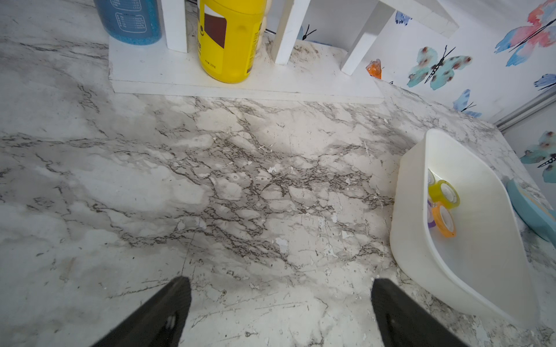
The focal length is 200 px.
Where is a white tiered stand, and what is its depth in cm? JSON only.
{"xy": [300, 70], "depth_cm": 34.5}
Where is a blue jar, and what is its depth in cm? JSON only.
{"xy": [128, 17], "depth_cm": 21.8}
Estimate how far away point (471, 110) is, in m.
0.60
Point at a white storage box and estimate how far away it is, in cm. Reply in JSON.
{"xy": [472, 268], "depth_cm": 27.7}
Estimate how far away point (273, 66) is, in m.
0.32
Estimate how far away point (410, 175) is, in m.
0.28
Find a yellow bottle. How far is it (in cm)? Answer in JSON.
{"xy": [228, 23], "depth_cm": 20.4}
